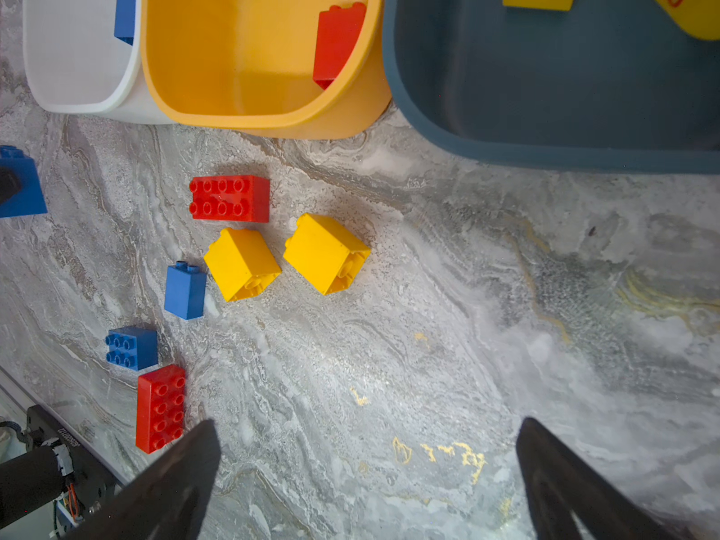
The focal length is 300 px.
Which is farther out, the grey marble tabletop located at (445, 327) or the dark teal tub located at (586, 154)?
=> the grey marble tabletop
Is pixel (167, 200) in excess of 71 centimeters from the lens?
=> no
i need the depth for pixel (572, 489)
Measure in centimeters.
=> 6.6 centimeters
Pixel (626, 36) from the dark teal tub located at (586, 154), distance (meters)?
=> 0.093 meters
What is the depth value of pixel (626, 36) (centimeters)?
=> 13.6 centimeters
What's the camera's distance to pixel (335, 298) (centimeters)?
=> 21.8 centimeters
